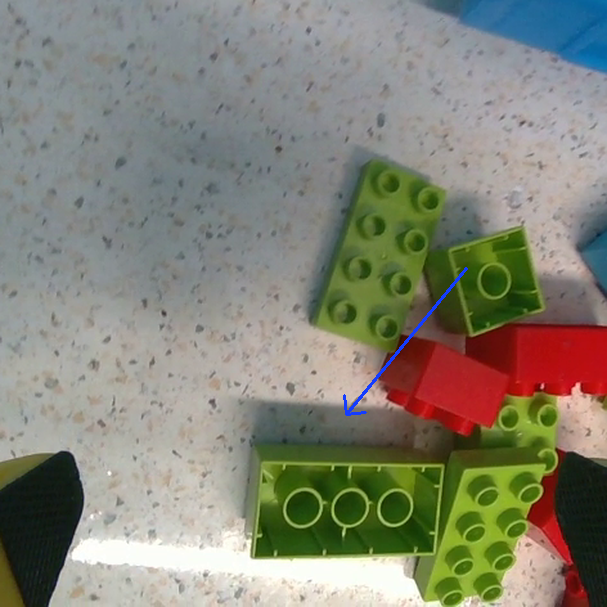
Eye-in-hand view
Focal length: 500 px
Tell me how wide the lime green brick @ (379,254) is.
32 mm
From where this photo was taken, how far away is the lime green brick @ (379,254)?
178 mm
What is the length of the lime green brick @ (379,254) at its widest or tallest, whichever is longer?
64 mm
